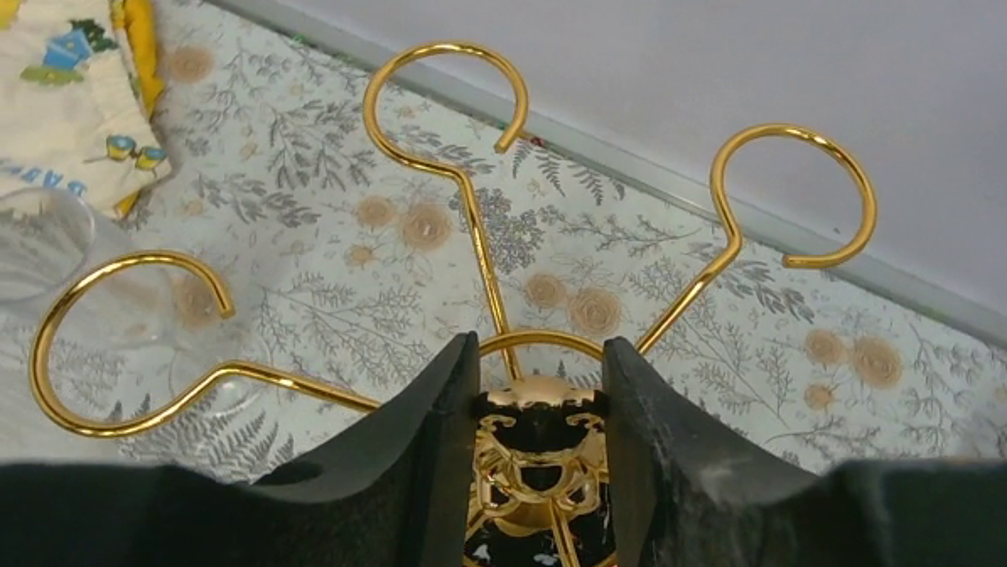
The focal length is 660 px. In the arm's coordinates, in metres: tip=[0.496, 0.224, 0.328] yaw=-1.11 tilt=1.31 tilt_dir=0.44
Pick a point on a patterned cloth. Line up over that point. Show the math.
Patterned cloth: pixel (343, 250)
Where the gripper would land: (512, 491)
Gap right in the image: about -0.132 m
Gap up in the image: about 0.174 m
Image right, in the arm's axes = (cos(yaw), sin(yaw)) = (cos(-1.11), sin(-1.11)) = (0.445, -0.896)
Image up, in the arm's axes = (-sin(yaw), cos(yaw)) = (0.896, 0.445)
Move = gap right * image right + gap up * image up = -0.132 * (0.445, -0.896) + 0.174 * (0.896, 0.445) = (0.097, 0.196) m
Target = tip + move = (0.496, 0.224) + (0.097, 0.196) = (0.593, 0.420) m
Length of the move = sqrt(0.097^2 + 0.196^2) = 0.219 m
Lined up already (within 0.02 m)? 0.219 >= 0.02, so no
